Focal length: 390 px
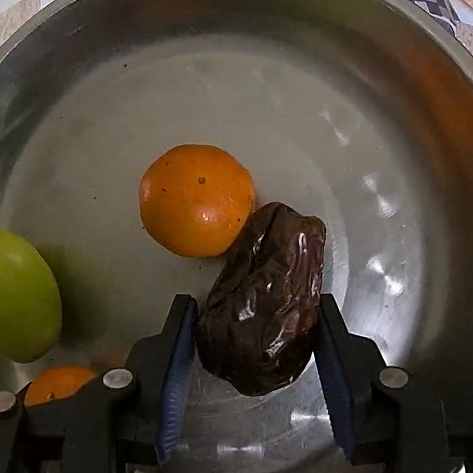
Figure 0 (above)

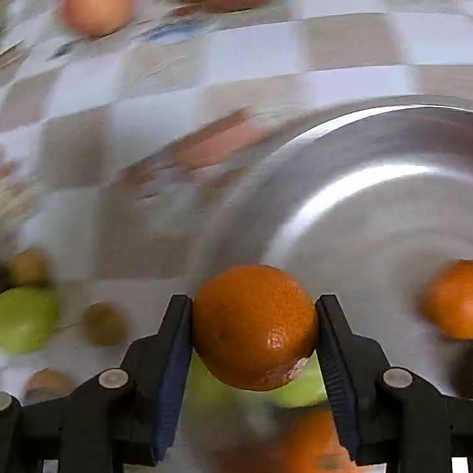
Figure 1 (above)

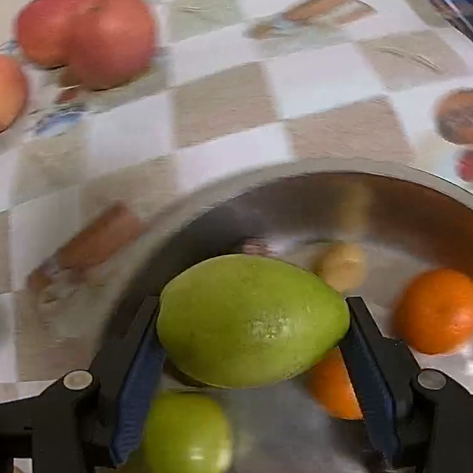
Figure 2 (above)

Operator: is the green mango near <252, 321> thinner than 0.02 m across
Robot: no
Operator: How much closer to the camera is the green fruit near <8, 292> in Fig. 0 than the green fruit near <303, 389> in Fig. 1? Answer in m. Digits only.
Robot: 0.032
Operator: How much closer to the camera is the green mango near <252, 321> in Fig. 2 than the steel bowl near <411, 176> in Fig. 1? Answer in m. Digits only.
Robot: 0.103
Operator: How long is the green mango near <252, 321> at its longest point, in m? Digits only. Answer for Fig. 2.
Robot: 0.053
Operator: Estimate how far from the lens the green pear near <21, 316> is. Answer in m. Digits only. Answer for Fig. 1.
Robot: 0.168
